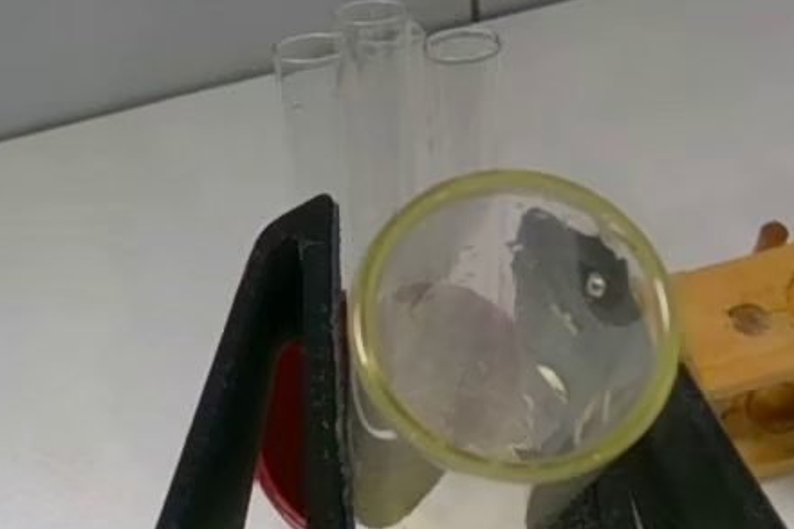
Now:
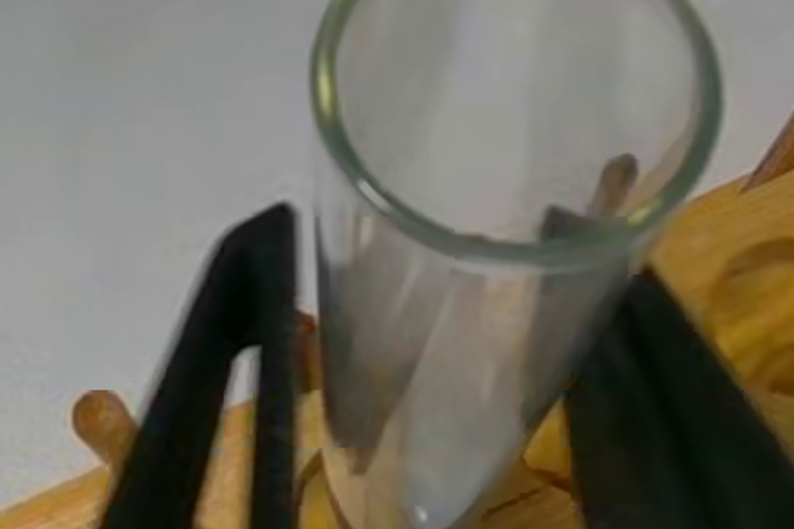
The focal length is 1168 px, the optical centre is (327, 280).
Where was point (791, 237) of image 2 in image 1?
out of view
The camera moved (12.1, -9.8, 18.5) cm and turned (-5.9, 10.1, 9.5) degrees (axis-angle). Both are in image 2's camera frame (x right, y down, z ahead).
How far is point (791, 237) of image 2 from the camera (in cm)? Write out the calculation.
Match in image 1: out of view, so can't triangulate
Depth by eye ≈ 15.6 cm
